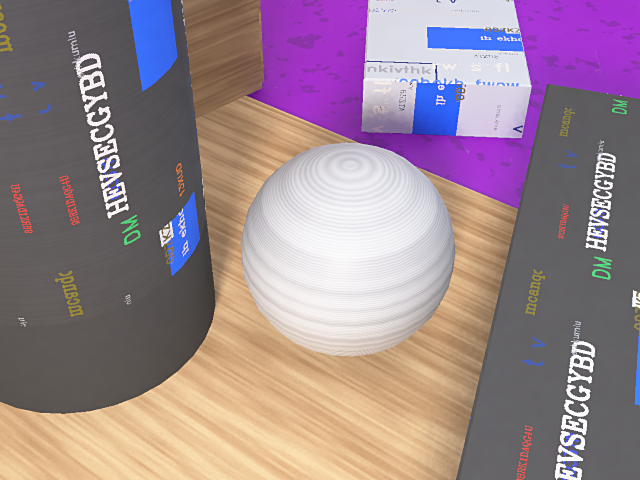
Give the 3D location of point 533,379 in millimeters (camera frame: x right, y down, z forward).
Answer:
(51, 33, 207)

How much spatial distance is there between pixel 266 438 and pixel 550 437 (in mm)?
95

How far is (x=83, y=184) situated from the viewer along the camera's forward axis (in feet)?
0.69

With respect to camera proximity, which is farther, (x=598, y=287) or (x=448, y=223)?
(x=448, y=223)

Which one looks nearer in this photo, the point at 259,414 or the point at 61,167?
the point at 61,167

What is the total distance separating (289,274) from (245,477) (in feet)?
0.20

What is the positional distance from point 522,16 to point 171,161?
0.29 meters

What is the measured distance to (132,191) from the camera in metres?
0.22

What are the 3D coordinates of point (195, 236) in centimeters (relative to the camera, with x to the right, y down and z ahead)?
(-3.7, -0.1, 25.9)

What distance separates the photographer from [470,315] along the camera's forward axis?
295 mm

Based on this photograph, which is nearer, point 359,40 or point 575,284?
point 575,284

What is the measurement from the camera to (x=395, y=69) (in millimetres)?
365

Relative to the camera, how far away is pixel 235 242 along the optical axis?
12.69 inches

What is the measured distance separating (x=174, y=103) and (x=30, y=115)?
1.65 inches

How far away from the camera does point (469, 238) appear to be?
0.32 m

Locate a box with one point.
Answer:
(445, 69)

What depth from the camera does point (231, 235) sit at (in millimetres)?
325

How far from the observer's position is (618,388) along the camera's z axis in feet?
0.67
